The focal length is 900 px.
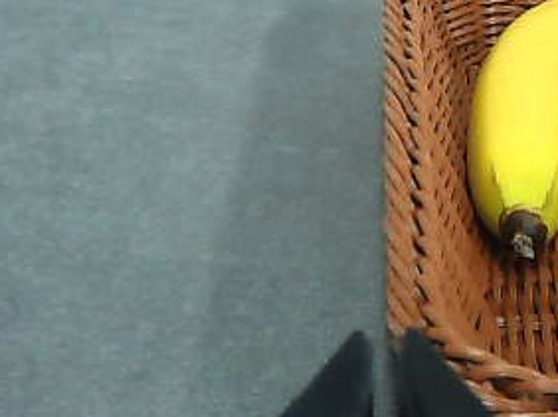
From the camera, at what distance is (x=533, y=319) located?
0.914ft

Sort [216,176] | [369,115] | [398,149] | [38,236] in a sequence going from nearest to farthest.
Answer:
[398,149] → [38,236] → [216,176] → [369,115]

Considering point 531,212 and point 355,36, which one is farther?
point 355,36

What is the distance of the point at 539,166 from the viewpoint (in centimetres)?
28.2

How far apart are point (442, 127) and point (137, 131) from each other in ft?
0.49

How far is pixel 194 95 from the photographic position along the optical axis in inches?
16.30

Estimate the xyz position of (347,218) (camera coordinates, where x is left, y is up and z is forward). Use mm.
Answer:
(-26, -4, 339)

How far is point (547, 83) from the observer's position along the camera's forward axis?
31.9 centimetres

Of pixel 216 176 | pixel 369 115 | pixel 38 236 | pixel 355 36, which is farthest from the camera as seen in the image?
pixel 355 36

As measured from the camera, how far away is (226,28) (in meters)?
0.47

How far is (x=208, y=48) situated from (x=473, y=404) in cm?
37.3

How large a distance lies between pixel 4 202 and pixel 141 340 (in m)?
0.10

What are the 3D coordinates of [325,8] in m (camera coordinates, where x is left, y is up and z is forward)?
(-0.025, 0.111, 0.491)

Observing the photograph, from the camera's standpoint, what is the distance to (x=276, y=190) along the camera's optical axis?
13.95 inches

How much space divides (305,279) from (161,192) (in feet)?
0.25

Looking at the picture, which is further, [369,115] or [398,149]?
[369,115]

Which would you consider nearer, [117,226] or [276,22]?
[117,226]

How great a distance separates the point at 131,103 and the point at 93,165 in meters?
0.05

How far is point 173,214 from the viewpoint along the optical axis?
344mm

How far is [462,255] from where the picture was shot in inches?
10.31

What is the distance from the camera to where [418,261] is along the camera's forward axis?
0.22 metres

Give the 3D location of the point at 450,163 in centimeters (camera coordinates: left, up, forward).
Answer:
(-5.6, 1.5, 29.1)
